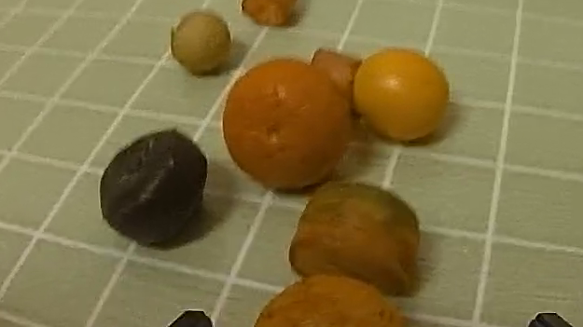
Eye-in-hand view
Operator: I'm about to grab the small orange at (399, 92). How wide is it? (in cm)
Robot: It's about 3.3 centimeters across.
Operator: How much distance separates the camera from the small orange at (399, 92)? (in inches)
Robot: Looks like 9.5 inches.
